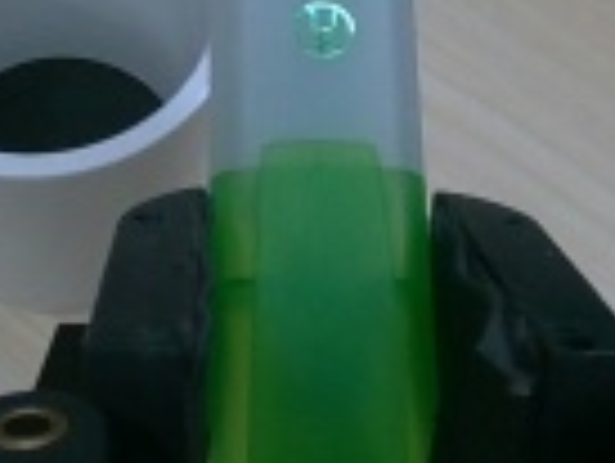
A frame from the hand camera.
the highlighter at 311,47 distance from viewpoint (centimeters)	10.9
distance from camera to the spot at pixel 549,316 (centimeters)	8.0
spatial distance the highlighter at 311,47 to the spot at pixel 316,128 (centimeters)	1.1
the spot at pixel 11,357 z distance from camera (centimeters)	26.2
